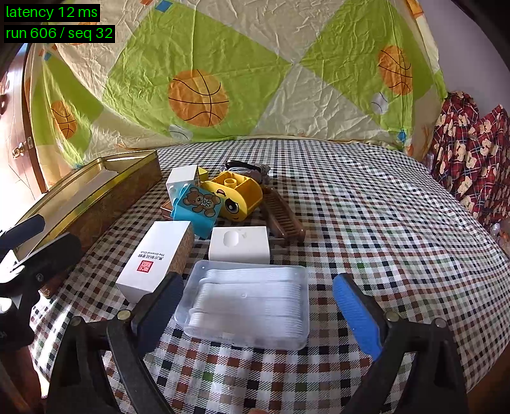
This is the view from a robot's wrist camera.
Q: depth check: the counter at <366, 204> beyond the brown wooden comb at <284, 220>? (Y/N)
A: Y.
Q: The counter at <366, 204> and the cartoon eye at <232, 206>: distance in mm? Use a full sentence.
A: The counter at <366, 204> and the cartoon eye at <232, 206> are 176mm apart.
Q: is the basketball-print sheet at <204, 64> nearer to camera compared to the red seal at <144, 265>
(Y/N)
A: N.
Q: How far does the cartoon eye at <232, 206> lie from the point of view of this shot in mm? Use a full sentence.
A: In camera coordinates, the cartoon eye at <232, 206> has a depth of 191mm.
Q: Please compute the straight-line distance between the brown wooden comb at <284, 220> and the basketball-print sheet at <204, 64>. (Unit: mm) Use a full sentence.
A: The segment joining the brown wooden comb at <284, 220> and the basketball-print sheet at <204, 64> has a length of 425mm.
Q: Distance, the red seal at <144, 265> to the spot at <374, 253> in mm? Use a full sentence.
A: The estimated distance from the spot at <374, 253> to the red seal at <144, 265> is 199mm.
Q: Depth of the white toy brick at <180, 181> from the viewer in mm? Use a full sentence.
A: The image puts the white toy brick at <180, 181> at a depth of 187mm.
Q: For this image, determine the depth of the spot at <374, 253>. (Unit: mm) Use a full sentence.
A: From where the picture was taken, the spot at <374, 253> is about 162mm away.
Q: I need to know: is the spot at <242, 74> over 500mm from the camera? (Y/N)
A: N.
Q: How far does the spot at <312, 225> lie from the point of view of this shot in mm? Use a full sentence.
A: From the viewpoint of this photo, the spot at <312, 225> is 200mm away.
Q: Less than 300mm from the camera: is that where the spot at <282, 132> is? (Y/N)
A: N.
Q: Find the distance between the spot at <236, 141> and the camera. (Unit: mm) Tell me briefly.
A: The depth of the spot at <236, 141> is 479mm.
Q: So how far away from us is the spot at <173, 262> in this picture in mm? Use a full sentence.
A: Along the camera's viewing axis, the spot at <173, 262> is 132mm out.
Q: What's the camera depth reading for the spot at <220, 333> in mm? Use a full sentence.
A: Relative to the camera, the spot at <220, 333> sits at a depth of 97mm.
